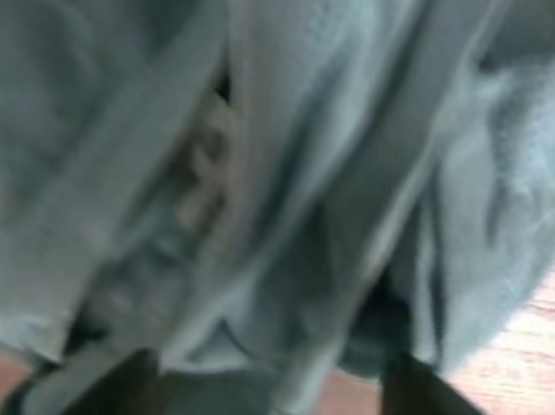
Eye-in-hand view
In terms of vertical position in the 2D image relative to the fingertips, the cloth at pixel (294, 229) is further up.
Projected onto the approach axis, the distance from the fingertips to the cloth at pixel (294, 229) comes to 1.2cm.
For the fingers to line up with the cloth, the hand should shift 0.5cm right.
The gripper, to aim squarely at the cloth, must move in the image up.
